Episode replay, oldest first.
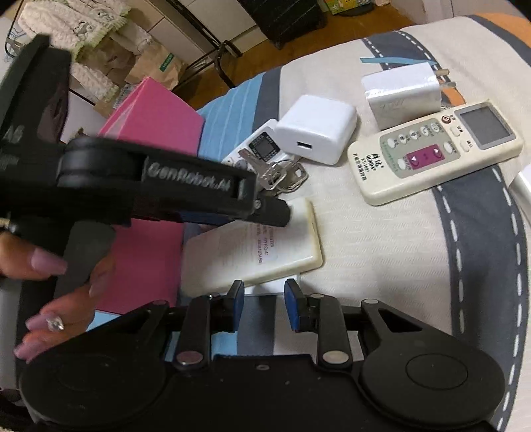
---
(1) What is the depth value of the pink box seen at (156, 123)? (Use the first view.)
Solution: The pink box seen at (156, 123) lies at roughly 25.4 cm from the camera.
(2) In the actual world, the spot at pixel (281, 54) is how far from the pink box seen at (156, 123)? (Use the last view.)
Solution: The pink box seen at (156, 123) lies at a distance from the spot at pixel (281, 54) of about 118.0 cm.
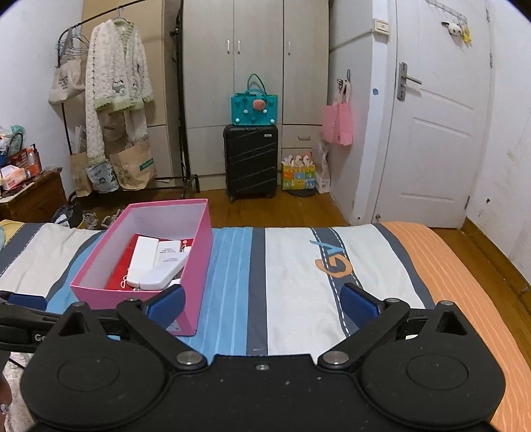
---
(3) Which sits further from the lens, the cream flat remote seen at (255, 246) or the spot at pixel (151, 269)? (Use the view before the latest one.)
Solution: Measured from the camera, the farther of the spot at pixel (151, 269) and the cream flat remote seen at (255, 246) is the spot at pixel (151, 269).
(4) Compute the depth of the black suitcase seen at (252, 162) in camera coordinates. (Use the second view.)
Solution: The depth of the black suitcase seen at (252, 162) is 160.6 cm.
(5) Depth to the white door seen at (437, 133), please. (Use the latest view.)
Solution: Relative to the camera, the white door seen at (437, 133) sits at a depth of 111.7 cm.
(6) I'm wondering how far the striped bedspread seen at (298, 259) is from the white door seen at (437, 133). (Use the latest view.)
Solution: The white door seen at (437, 133) and the striped bedspread seen at (298, 259) sit about 132.0 cm from each other.
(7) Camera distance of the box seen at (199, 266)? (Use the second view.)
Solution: The box seen at (199, 266) is at a depth of 43.9 cm.
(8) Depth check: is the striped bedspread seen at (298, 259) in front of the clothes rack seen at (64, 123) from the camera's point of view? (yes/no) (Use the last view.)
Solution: Yes
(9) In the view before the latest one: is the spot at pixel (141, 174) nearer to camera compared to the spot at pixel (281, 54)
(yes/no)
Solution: Yes
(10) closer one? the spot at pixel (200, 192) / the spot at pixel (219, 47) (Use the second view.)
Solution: Between the spot at pixel (200, 192) and the spot at pixel (219, 47), the one more in the foreground is the spot at pixel (219, 47).
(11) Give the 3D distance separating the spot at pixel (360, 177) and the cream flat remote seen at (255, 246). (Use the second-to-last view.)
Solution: The 3D distance between the spot at pixel (360, 177) and the cream flat remote seen at (255, 246) comes to 8.7 cm.
